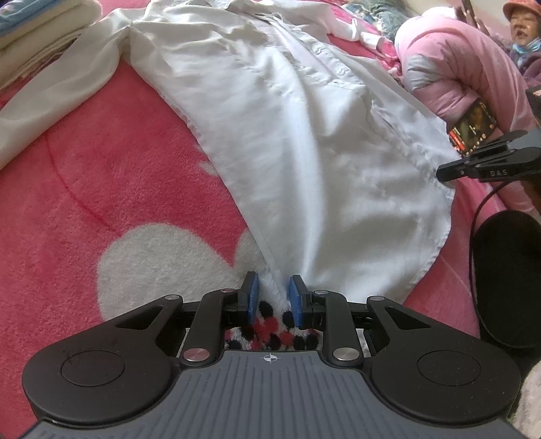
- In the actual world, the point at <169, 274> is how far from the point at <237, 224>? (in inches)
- Roughly 2.1 inches.
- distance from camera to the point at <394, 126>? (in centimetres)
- The depth is 29.0 centimetres.
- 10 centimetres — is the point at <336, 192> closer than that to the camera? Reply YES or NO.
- NO
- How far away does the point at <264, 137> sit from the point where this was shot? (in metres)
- Roughly 0.196 metres.
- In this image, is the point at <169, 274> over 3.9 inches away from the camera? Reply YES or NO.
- YES
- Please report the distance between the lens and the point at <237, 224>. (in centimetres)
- Roughly 16.2 centimetres from the viewpoint.
